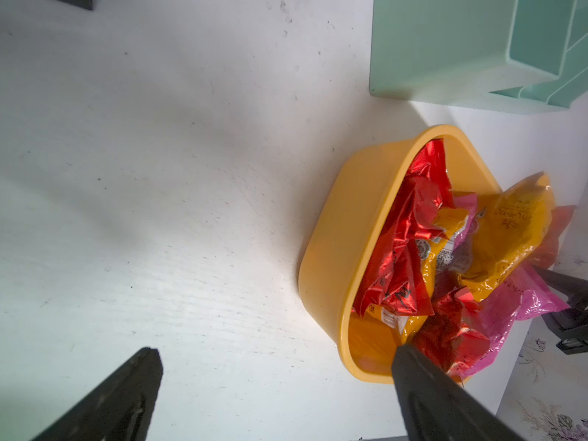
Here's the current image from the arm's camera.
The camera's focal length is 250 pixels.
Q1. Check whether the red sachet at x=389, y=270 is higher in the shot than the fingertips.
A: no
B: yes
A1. B

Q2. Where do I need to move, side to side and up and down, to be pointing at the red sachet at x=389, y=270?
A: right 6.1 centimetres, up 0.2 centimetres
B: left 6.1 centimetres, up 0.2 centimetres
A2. A

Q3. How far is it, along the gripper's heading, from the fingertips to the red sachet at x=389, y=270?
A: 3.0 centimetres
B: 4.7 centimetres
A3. B

